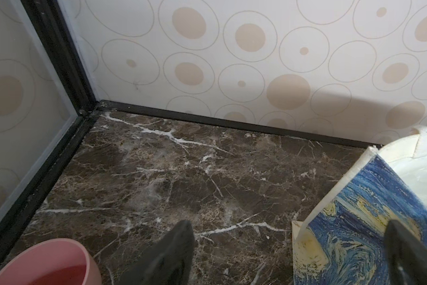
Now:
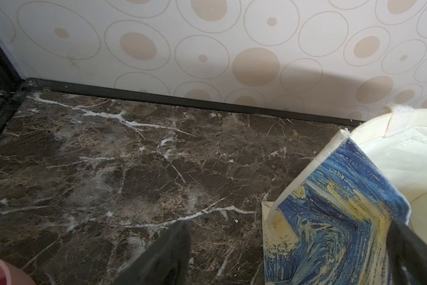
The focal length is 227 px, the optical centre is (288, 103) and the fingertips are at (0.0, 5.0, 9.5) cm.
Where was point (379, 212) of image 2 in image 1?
[410, 228]
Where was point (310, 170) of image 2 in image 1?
[340, 187]
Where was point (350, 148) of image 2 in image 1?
[378, 164]
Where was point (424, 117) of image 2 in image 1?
out of view
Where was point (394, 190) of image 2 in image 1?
[422, 205]
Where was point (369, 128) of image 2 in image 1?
[397, 148]
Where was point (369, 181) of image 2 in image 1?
[398, 196]
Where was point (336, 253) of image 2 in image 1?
[367, 271]
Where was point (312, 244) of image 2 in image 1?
[342, 265]
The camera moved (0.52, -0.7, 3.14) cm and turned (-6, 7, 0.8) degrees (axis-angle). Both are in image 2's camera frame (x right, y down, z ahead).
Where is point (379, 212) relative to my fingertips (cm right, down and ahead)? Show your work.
In image 1: (410, 228)
Lens distortion: small, but non-square pixels can throw off triangulation
Depth by eye ≈ 20.1 cm
Right of the camera ≈ 8.1 cm
Down from the camera ≈ 9.0 cm
Offset = (right, down, depth) − fingertips = (8.1, 9.0, 20.1) − (0.0, 5.0, 9.5) = (8.1, 4.0, 10.6) cm
Between the fingers? no
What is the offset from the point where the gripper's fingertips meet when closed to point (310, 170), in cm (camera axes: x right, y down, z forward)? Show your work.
In image 1: (340, 187)
Lens distortion: small, but non-square pixels can throw off triangulation
Depth by eye ≈ 24.0 cm
Right of the camera ≈ 2.4 cm
Down from the camera ≈ 6.7 cm
Offset = (right, down, depth) − fingertips = (2.4, 6.7, 24.0) − (0.0, 5.0, 9.5) = (2.4, 1.7, 14.5) cm
Between the fingers? no
